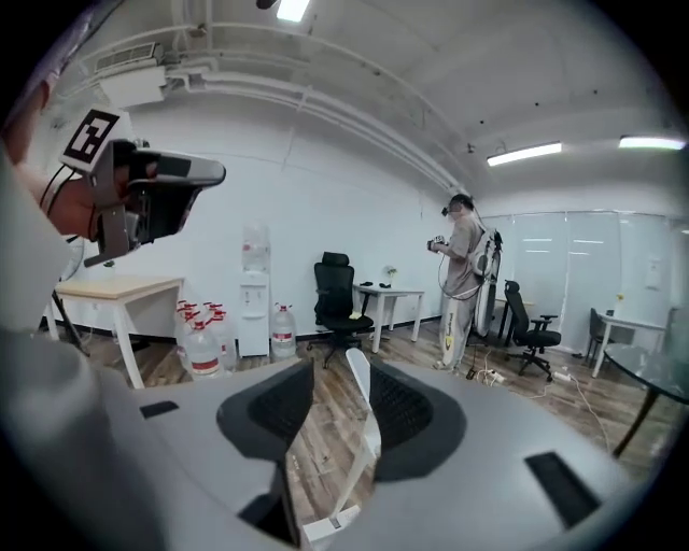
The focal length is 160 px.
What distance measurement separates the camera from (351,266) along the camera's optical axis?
201.8 cm

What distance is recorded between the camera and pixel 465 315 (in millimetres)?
1192

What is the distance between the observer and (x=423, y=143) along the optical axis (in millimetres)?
2317

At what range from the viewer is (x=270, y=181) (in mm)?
1554

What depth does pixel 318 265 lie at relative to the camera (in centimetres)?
183.6

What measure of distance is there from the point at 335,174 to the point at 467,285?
1.96 meters

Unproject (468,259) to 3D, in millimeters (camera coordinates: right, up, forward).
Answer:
(1006, 161, 1112)

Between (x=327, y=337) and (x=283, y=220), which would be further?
(x=327, y=337)

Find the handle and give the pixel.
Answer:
(371, 435)

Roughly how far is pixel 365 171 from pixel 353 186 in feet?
1.19

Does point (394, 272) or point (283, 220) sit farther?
point (394, 272)

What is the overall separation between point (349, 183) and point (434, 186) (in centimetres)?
216.0

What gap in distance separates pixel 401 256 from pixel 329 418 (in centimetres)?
233.8

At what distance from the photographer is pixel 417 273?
276.5 cm

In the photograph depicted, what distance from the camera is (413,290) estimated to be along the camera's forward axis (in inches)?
79.54

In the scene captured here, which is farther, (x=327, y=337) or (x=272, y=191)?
(x=327, y=337)

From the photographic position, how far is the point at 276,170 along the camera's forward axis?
5.134ft

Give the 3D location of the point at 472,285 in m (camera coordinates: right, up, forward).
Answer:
(1.053, -0.047, 1.129)
